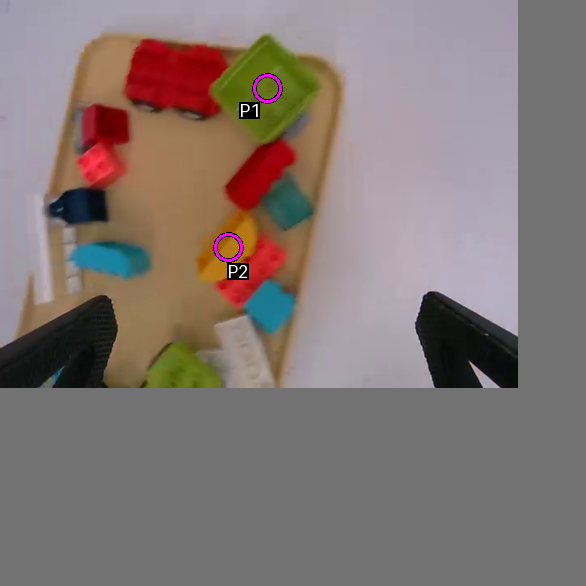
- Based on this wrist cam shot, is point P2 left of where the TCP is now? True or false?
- True
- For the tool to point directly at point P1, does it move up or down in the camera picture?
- Up
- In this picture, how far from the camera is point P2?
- 25.2 cm
